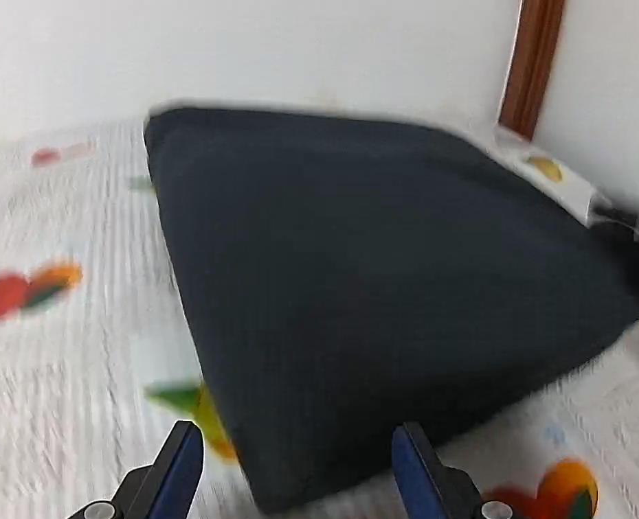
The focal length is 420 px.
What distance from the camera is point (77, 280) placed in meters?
0.250

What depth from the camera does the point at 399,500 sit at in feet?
0.525

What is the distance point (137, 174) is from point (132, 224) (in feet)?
0.297

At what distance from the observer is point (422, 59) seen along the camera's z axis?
62.4 centimetres

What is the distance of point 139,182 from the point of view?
1.175 ft

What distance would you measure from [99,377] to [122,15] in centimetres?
46.9

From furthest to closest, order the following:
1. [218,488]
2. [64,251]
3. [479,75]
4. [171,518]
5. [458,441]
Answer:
[479,75] > [64,251] > [458,441] > [218,488] > [171,518]

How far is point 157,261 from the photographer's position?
0.271 metres

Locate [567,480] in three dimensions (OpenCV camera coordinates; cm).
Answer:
(13.5, 11.1, 17.3)

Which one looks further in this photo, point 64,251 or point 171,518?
point 64,251

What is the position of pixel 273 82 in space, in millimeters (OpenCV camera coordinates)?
(-62, -258, 569)

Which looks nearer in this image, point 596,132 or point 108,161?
point 108,161

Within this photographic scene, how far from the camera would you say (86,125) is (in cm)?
47.7

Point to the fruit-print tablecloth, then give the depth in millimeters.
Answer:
[15,415], 165 millimeters

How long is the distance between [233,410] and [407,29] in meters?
0.627

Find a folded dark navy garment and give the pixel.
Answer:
(372, 284)

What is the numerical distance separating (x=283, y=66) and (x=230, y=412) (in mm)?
525

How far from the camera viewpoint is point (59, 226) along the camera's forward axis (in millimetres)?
296

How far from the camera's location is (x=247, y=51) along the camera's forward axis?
52.8 centimetres
